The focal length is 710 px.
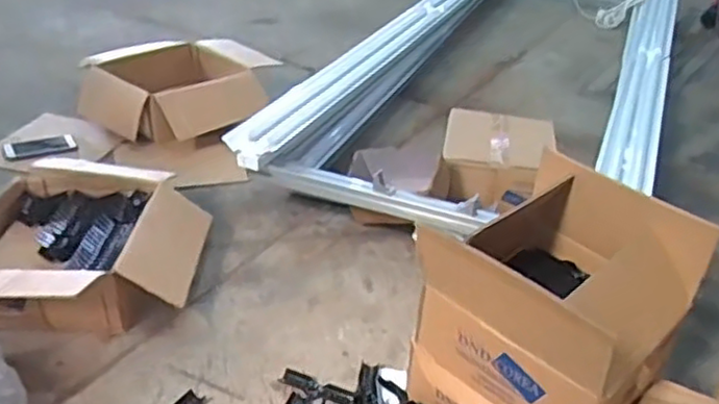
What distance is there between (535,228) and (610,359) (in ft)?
1.184

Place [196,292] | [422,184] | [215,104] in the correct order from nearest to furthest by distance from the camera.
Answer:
[196,292] < [422,184] < [215,104]

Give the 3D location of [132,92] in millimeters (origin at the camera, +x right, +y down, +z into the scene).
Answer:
(-550, -266, 1834)

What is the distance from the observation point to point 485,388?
1.003 m

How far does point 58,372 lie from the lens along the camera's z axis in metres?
1.199

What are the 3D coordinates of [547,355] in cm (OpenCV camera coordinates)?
(24.1, 19.7, 88.7)

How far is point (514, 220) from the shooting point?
1156mm

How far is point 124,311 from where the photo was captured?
125.2cm

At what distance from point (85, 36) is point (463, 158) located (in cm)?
148.8

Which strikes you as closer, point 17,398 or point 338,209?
point 17,398

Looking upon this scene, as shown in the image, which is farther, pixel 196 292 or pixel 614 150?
pixel 614 150

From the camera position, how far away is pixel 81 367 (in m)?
1.207

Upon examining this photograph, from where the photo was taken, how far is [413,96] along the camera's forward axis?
7.181 feet

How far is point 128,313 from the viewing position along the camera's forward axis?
125.8cm

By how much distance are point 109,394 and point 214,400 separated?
0.534 feet

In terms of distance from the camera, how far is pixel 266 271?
57.84 inches

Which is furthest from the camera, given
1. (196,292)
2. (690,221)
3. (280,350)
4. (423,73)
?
(423,73)

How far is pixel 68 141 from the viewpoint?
184.1 centimetres

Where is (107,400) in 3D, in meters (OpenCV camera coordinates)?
(-0.394, 0.313, 1.149)

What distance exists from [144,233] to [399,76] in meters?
1.053

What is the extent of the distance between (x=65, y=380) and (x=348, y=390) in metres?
0.454

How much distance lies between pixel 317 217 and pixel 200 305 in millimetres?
391
